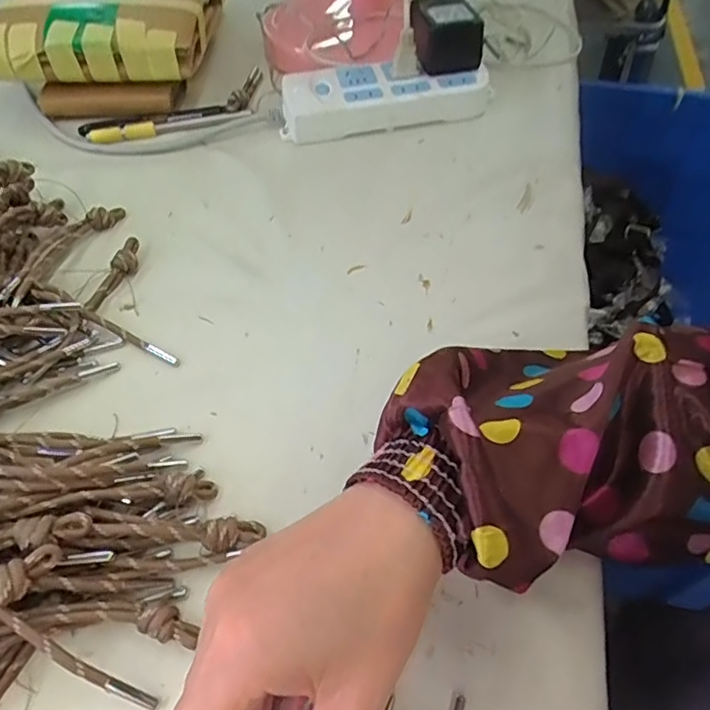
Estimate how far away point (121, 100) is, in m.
0.53
